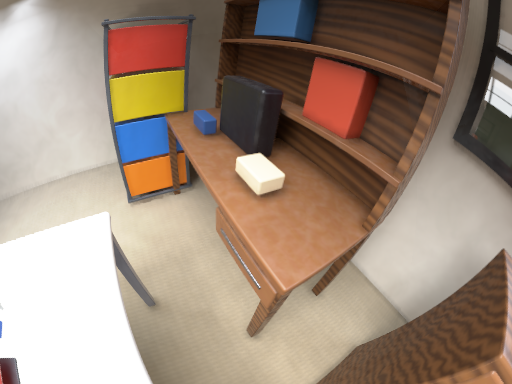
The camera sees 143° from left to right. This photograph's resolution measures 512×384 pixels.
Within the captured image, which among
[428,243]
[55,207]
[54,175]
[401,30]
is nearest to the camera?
[401,30]

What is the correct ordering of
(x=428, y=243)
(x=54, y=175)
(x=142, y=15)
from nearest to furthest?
(x=428, y=243) < (x=142, y=15) < (x=54, y=175)

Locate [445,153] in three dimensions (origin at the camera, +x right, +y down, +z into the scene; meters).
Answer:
(0.989, -0.201, 0.733)

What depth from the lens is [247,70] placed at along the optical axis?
1291 millimetres

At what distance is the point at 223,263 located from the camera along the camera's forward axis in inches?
52.92

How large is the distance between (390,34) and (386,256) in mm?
1320

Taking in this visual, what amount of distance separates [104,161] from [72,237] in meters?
1.970

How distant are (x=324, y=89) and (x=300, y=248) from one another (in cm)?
60.5

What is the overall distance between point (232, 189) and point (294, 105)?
1.869 ft

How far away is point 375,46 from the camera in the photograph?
0.556 meters

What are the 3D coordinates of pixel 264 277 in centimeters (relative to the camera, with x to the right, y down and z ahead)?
(2.5, 25.4, 57.4)

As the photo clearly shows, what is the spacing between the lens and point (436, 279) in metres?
0.854

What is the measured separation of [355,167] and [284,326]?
979 millimetres

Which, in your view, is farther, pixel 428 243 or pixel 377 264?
pixel 377 264

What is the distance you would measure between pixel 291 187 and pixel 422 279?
1.120 metres

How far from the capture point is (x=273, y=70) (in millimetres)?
1079

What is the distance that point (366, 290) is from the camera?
4.172 feet

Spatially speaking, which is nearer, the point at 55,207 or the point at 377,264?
the point at 377,264

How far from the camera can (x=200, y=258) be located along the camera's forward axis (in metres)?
1.344

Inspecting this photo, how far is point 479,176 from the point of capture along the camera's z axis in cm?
58.0

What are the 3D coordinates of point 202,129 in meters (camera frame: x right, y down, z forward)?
(-0.297, -0.347, 1.079)

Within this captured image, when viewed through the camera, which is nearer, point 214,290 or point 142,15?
point 214,290

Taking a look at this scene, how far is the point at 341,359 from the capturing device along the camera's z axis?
871 millimetres
